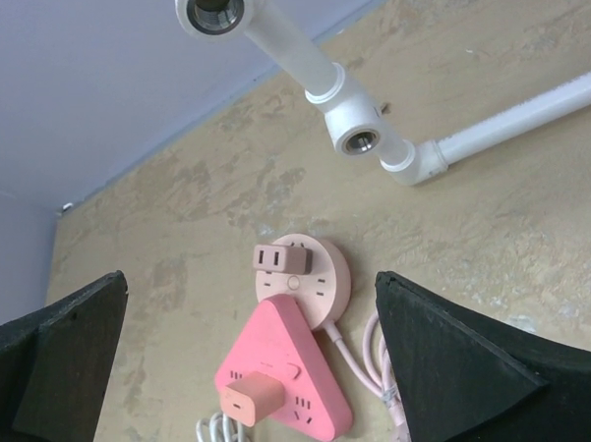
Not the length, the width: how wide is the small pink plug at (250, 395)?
5.5 centimeters
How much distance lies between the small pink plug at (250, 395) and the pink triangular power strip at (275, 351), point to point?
4.6 centimeters
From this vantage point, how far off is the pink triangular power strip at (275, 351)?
39.8 centimeters
